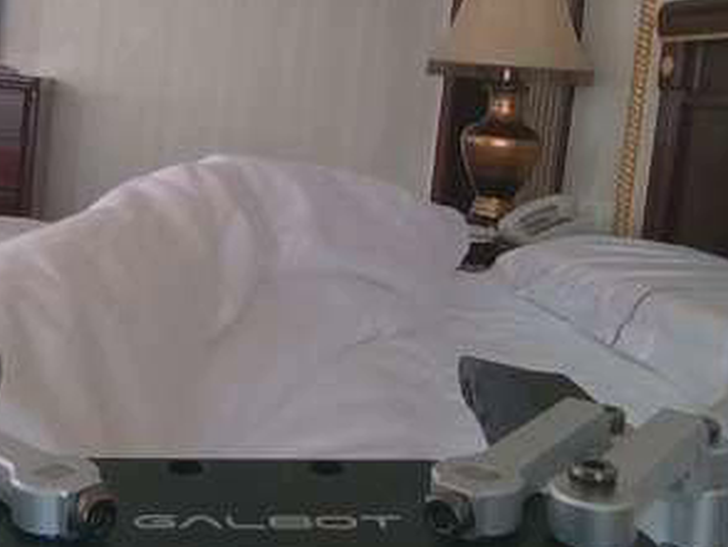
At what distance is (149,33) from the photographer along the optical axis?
3.59 metres

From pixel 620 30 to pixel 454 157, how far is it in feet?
4.45

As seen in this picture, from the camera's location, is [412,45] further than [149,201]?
Yes

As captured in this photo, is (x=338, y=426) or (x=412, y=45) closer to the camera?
(x=338, y=426)

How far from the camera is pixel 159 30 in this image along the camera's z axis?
141.61 inches

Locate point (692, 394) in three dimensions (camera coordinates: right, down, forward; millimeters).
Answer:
(413, 151, 1368)

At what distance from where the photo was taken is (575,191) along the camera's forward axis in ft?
8.94

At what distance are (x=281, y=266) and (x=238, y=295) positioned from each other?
165 millimetres

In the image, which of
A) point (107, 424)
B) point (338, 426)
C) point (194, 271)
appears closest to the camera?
point (107, 424)

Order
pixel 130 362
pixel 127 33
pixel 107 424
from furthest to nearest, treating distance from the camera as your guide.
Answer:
pixel 127 33, pixel 130 362, pixel 107 424

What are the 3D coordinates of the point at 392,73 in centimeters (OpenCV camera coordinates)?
(10.9, -78.8, 383.1)

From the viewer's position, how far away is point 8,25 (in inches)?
136.28

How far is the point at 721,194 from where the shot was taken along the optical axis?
2051mm

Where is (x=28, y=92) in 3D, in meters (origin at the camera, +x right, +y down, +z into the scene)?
(-1.125, -0.602, 3.104)

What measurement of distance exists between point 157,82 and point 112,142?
0.29 meters

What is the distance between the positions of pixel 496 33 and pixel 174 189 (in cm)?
195.7

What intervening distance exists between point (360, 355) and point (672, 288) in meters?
0.89

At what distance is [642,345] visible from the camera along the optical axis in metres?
1.51

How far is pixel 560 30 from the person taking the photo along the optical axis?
2.54 m

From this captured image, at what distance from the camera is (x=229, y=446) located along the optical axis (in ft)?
2.06

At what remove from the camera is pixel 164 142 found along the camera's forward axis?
12.095 ft

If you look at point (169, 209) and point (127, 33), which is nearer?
point (169, 209)

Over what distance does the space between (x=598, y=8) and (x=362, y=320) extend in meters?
1.99
